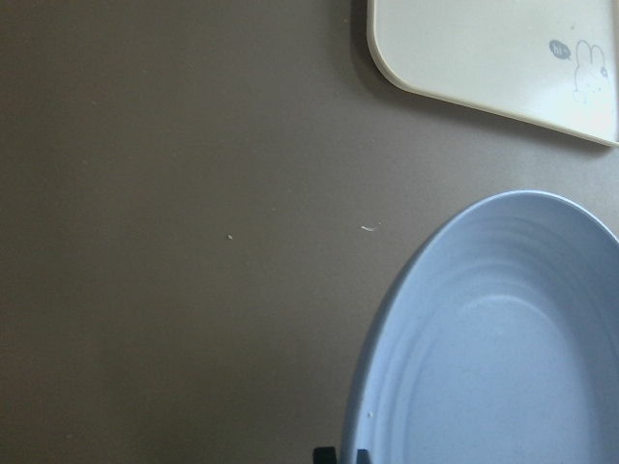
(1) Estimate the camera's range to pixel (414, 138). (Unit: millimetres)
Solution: 312
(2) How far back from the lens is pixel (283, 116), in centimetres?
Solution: 26.8
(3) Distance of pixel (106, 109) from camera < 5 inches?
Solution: no
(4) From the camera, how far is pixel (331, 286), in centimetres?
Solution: 27.2
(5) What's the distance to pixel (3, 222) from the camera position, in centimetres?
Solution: 19.9
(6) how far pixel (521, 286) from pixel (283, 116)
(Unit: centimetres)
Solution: 16.0
